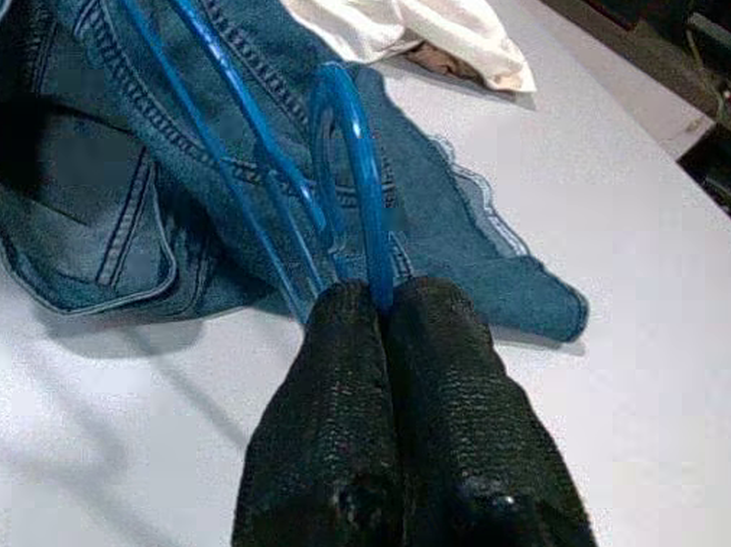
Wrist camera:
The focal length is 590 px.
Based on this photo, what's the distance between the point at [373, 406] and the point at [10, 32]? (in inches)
10.6
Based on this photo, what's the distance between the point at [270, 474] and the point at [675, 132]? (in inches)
58.2
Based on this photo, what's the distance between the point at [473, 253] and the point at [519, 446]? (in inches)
13.1
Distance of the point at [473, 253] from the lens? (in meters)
0.389
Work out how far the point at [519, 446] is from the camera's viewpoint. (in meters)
0.062
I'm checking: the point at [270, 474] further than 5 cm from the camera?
Yes
